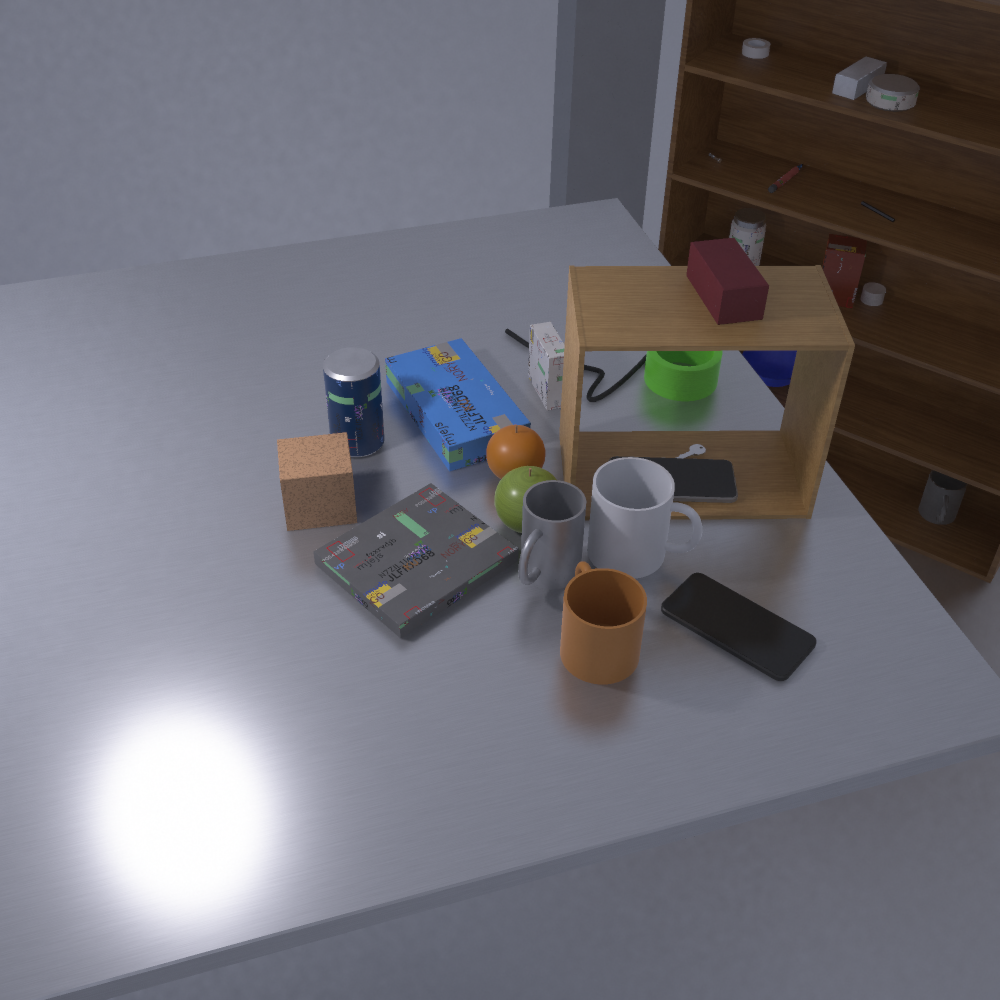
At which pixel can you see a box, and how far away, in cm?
[452, 400], 147.9 cm

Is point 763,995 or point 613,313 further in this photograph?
point 763,995

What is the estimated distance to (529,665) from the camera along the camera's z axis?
1.215 m

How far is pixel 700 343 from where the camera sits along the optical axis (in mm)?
1223

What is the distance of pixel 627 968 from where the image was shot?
1825 millimetres

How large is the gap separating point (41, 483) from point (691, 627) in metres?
0.775

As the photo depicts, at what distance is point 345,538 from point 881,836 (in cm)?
117.9

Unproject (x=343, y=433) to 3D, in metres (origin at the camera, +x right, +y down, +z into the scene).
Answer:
(-0.179, -0.076, 1.367)

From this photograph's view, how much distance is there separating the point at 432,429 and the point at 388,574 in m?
0.240

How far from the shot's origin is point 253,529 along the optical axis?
1.359m

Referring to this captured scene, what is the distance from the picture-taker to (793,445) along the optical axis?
4.711 feet

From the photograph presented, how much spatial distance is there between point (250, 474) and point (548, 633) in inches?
16.88

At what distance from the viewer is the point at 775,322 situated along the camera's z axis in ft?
4.113

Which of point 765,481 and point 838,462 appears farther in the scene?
point 838,462

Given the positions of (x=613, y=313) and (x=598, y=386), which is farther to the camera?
(x=598, y=386)

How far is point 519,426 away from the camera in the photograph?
4.609 ft

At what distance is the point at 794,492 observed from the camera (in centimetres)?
141.0

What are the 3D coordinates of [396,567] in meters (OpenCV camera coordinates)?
(-0.111, 0.073, 1.288)
